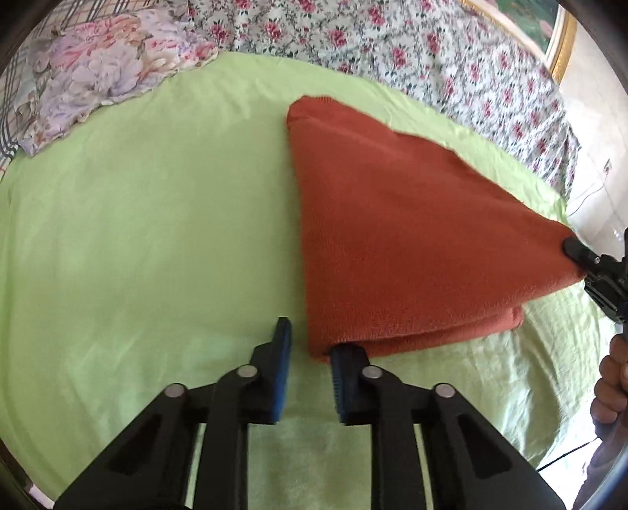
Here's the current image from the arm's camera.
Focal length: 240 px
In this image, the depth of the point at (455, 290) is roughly 12.2cm.
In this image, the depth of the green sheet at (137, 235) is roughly 13.8cm.
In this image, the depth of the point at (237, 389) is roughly 6.9cm.
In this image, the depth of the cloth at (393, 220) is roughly 15.2cm.
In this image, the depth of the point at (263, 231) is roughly 17.0cm.
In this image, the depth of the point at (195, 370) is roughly 10.5cm.
